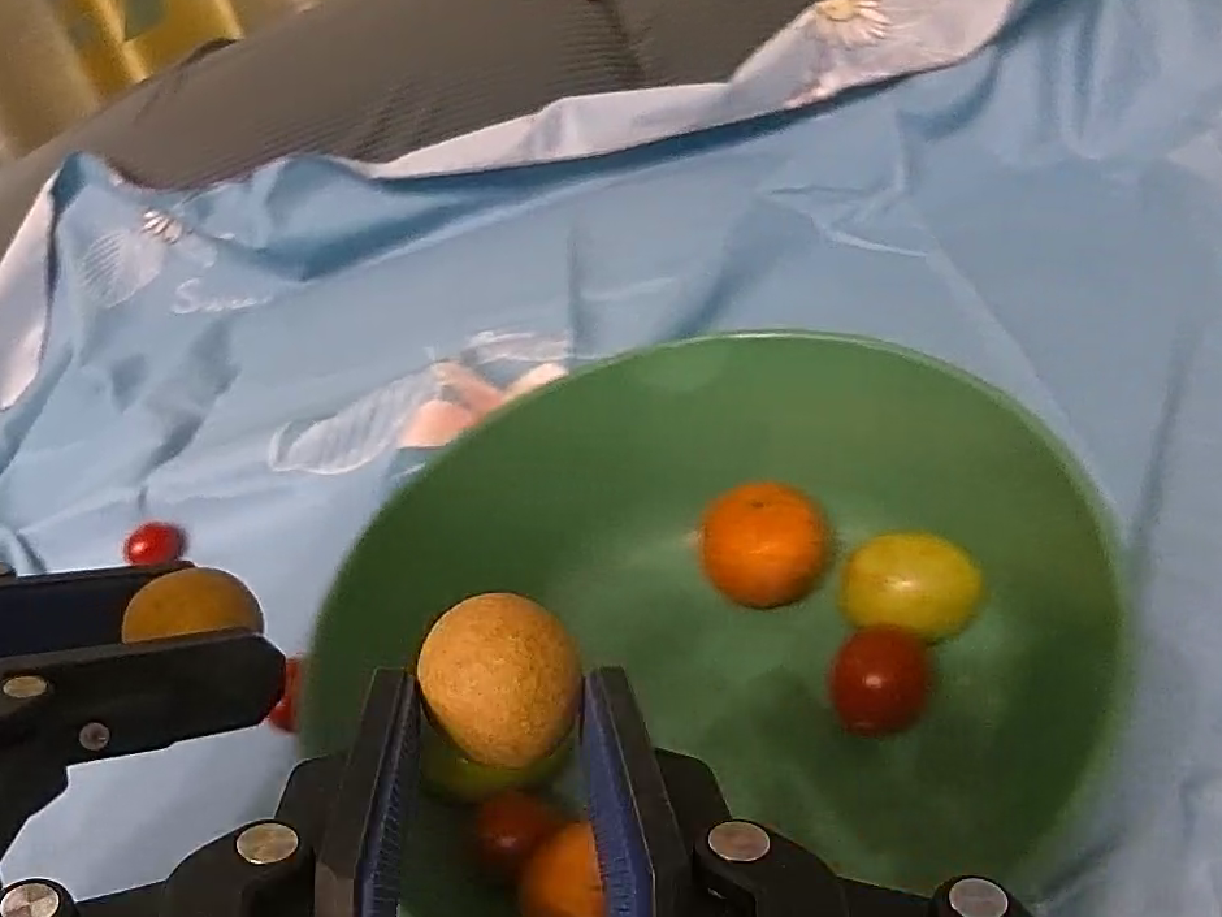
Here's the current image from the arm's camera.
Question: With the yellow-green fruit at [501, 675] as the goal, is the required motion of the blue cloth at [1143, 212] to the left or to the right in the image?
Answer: left

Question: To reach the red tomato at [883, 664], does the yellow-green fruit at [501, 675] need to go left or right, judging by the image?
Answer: right

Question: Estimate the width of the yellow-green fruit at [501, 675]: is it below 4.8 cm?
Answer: Yes

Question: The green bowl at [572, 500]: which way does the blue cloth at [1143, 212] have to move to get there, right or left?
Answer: left

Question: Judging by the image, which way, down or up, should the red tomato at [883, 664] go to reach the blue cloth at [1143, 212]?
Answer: up

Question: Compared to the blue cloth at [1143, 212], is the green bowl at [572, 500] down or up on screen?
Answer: down

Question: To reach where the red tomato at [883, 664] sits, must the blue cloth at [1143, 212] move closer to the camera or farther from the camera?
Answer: closer

